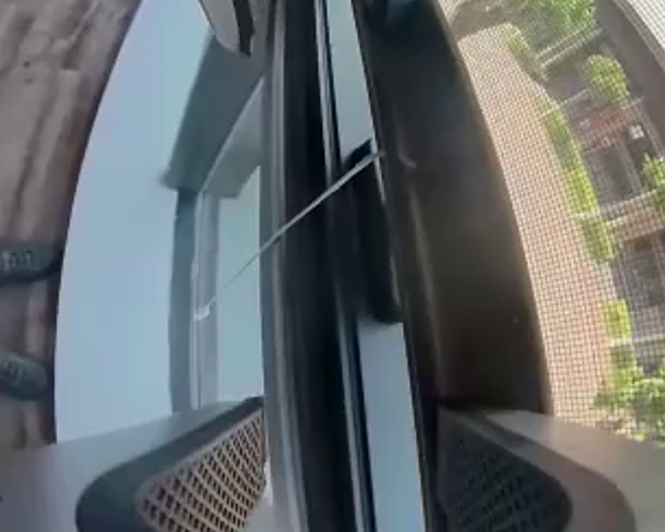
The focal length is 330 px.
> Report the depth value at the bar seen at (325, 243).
7.2 in
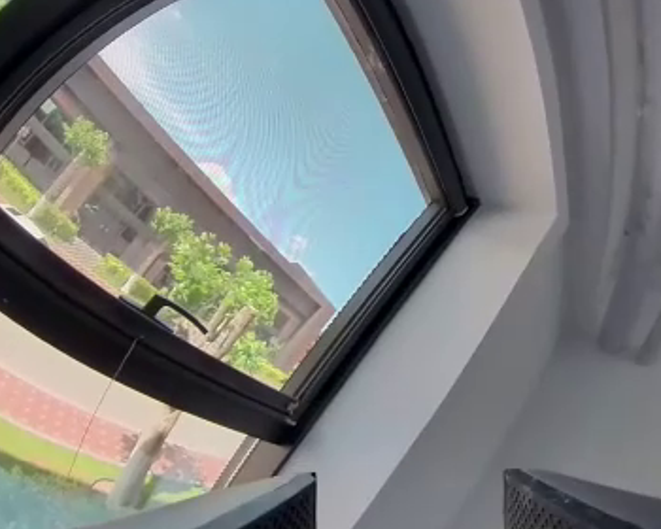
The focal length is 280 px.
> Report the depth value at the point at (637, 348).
28.9 in
